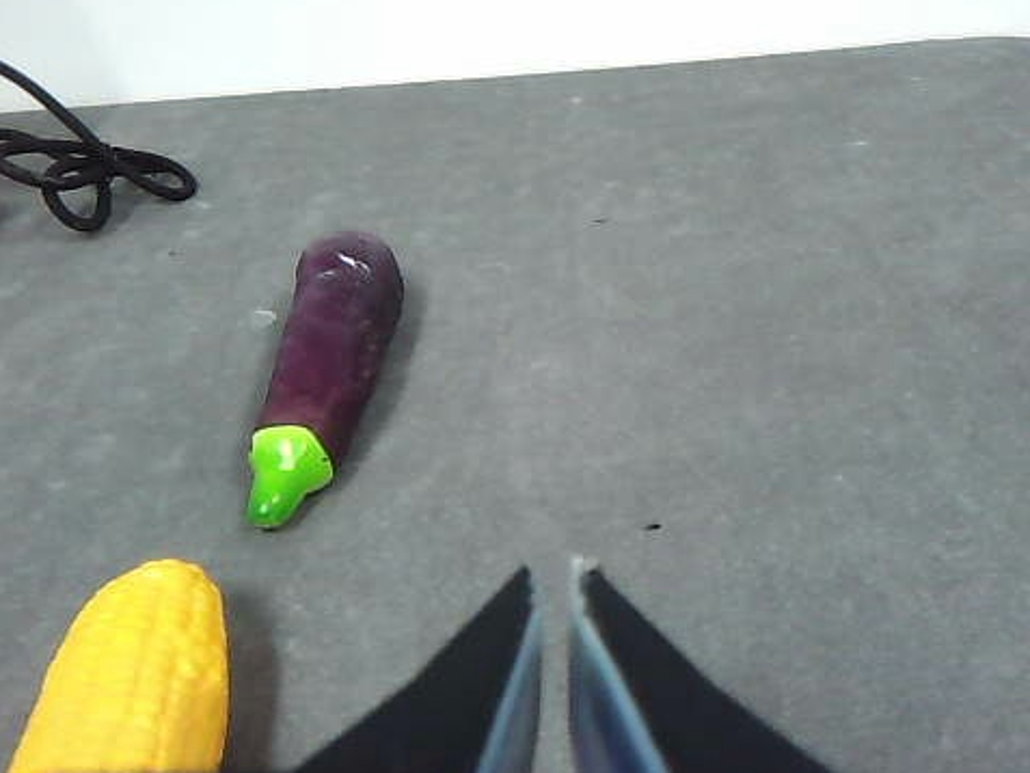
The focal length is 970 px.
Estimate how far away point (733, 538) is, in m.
0.308
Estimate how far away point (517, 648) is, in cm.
10.2
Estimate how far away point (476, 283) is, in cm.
46.1
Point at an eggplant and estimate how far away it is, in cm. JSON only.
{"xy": [348, 286], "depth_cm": 38.1}
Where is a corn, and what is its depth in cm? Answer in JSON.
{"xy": [132, 696], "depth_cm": 21.7}
